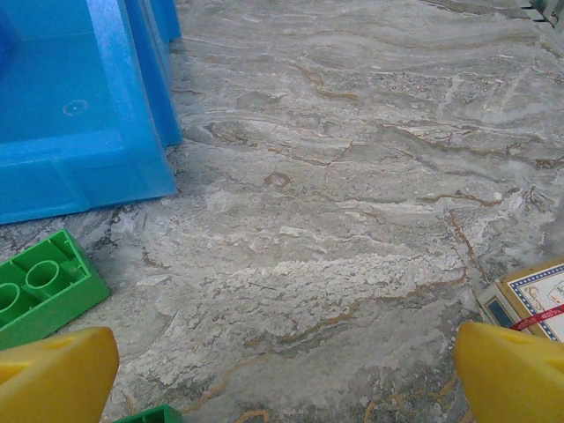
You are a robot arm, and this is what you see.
estimated 3D distance, pixel (106, 243) to pixel (232, 170):
7.9 cm
pixel (106, 243) behind pixel (465, 388) (depth):
8.6 cm
depth order pixel (434, 180) vs pixel (229, 74) - farther:
pixel (229, 74)
measured depth of pixel (477, 18):
31.8 cm
distance from camera to pixel (204, 282):
16.3 cm
camera depth of pixel (232, 170):
20.6 cm
pixel (465, 388) distance from pixel (229, 74):
25.1 cm
3D distance between pixel (204, 282) and pixel (434, 180):
14.0 cm
